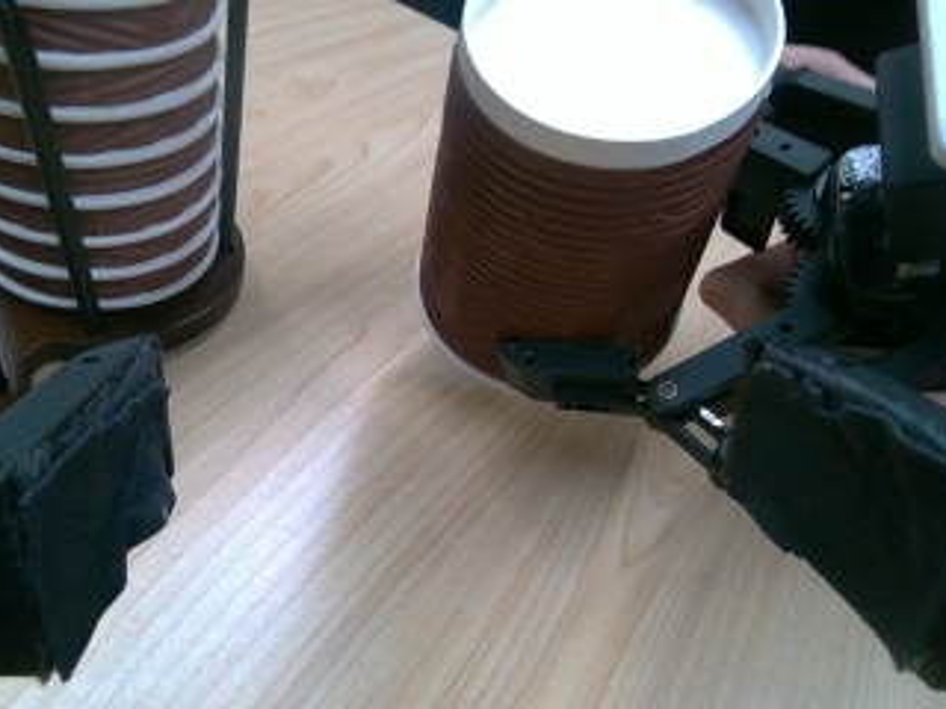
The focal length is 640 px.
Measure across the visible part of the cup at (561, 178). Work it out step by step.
Physical size ≈ 7.2 cm
Edges: (435, 157), (724, 206)
Size in the image = √((724 - 435)² + (206 - 157)²) = 293 px
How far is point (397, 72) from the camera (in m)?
0.450
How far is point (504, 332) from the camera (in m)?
0.189
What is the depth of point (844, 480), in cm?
7.4
